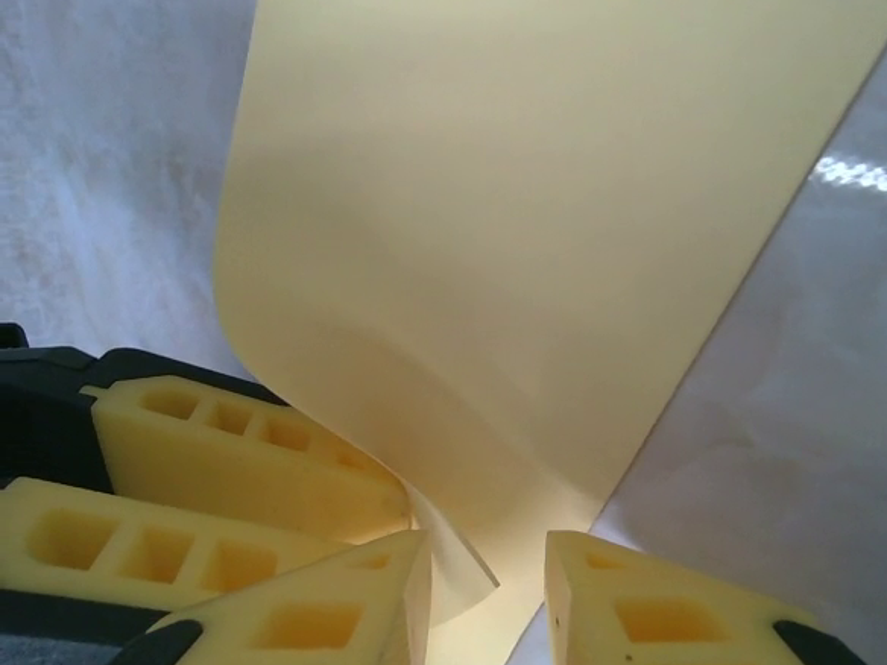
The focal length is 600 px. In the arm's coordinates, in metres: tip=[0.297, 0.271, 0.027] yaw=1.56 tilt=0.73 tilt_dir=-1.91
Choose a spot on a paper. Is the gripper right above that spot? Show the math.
Paper: pixel (511, 178)
Where the gripper would land: (552, 514)
Error right in the picture ≈ -0.008 m
Error up in the picture ≈ 0.058 m
Picture right, in the arm's axes = (cos(yaw), sin(yaw)) = (cos(1.56), sin(1.56)) = (0.011, 1.000)
Picture up, in the arm's axes = (-sin(yaw), cos(yaw)) = (-1.000, 0.011)
Move = error right × picture right + error up × picture up = -0.008 × (0.011, 1.000) + 0.058 × (-1.000, 0.011) = (-0.058, -0.007) m
New position = tip + move = (0.297, 0.271) + (-0.058, -0.007) = (0.239, 0.264) m
Length of the move = √((-0.058)² + (-0.007)²) = 0.058 m
Lined up (within 0.02 m)? 0.058 ≥ 0.02, so no
